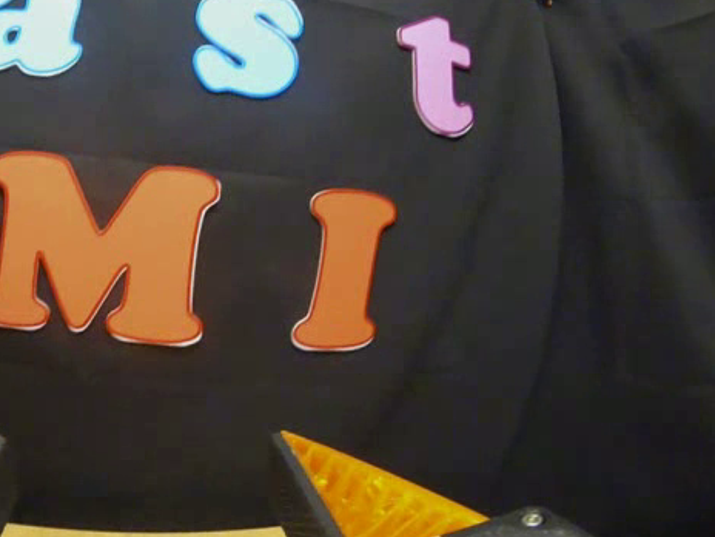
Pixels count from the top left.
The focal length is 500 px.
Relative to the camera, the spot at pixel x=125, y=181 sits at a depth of 69.0 cm.
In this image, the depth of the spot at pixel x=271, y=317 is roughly 80.3 cm.
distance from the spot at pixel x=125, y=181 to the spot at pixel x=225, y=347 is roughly 34.0 cm
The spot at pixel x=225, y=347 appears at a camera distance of 77.4 cm.
